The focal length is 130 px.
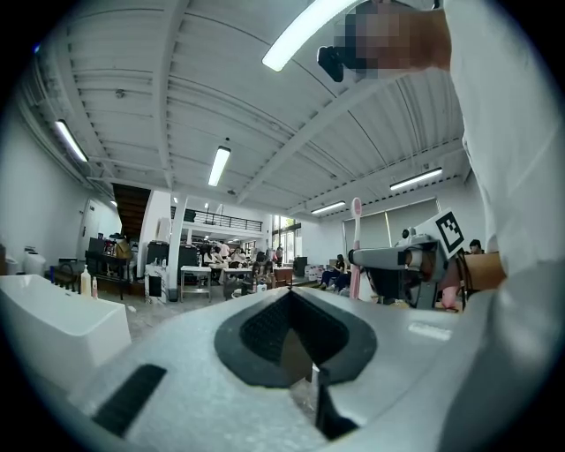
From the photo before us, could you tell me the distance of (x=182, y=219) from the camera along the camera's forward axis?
2.940 metres

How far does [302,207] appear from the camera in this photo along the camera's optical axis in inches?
175.02

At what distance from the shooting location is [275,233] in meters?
5.992

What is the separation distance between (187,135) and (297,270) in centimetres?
572.3

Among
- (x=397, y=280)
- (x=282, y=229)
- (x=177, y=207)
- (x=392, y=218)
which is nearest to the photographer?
(x=397, y=280)

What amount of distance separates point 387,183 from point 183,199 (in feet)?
17.865

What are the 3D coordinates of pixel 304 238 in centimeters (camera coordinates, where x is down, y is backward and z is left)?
(67.8, -617.5, -87.1)

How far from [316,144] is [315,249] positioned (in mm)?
4572

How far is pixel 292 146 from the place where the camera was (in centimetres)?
186.2

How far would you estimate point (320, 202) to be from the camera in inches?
161.61

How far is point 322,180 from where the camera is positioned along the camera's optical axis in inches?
121.10

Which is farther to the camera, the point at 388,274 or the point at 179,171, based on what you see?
the point at 179,171

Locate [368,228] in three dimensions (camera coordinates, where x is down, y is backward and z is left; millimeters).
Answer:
(144, -4507, -3094)

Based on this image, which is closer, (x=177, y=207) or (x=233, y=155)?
(x=233, y=155)

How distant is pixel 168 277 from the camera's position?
7.746ft

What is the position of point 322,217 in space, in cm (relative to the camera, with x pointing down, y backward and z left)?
(-29.8, -572.2, -162.9)

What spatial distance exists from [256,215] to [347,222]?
3984mm

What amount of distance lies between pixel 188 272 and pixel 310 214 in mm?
4627

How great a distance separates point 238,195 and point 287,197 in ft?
4.775

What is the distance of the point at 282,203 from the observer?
14.706 feet

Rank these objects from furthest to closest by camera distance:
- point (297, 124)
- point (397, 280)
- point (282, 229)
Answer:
point (282, 229), point (297, 124), point (397, 280)

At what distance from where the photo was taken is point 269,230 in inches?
228.71

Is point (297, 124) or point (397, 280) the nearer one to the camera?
point (397, 280)
